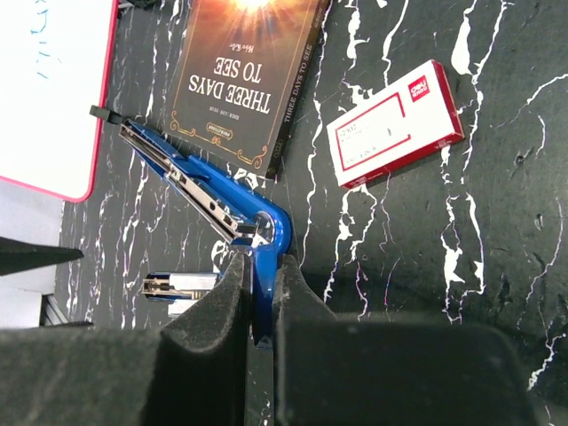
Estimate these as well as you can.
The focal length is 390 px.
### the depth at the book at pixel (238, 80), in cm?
roughly 29.9 centimetres

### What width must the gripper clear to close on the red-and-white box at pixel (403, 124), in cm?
roughly 4.1 centimetres

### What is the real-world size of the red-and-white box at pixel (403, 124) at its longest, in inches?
roughly 2.7 inches

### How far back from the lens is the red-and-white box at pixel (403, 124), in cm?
roughly 18.8 centimetres

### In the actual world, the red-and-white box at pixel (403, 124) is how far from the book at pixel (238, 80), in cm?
roughly 15.8 centimetres

